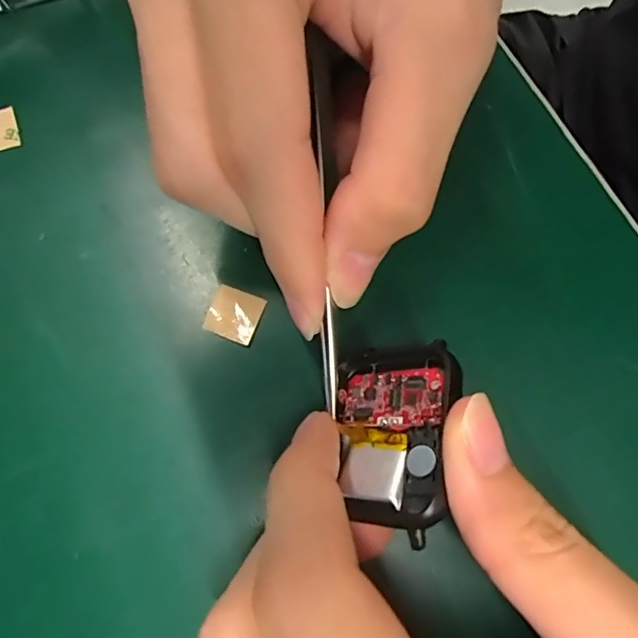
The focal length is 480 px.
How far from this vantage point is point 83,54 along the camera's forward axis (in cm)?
19.2

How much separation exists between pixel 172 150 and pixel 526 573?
11.2 cm

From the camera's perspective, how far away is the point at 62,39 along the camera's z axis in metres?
0.183

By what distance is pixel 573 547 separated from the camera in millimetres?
92

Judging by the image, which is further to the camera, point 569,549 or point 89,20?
point 89,20

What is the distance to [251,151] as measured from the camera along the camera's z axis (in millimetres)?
97

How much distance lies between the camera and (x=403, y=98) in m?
0.106

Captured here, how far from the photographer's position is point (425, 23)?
0.330 ft

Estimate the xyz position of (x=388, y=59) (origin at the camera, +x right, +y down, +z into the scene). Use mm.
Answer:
(15, -57, 106)

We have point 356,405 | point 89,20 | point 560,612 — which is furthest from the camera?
point 89,20

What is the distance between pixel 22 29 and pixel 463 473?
0.211 metres

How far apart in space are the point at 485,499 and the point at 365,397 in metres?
0.042

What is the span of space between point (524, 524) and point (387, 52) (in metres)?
0.103

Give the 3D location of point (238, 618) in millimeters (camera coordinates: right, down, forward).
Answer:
(-16, 58, 92)

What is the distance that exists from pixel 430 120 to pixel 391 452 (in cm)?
7.7

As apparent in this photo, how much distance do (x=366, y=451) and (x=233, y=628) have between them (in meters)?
0.048

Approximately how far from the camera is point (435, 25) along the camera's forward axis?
101 mm

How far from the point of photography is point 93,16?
18.1 centimetres

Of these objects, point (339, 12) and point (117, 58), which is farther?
point (117, 58)

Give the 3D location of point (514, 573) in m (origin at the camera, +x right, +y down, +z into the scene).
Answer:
(0.037, 0.049, 0.092)

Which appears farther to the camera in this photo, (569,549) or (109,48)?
(109,48)

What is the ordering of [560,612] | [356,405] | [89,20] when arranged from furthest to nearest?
[89,20] → [356,405] → [560,612]

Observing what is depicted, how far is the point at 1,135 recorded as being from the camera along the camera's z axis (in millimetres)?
157
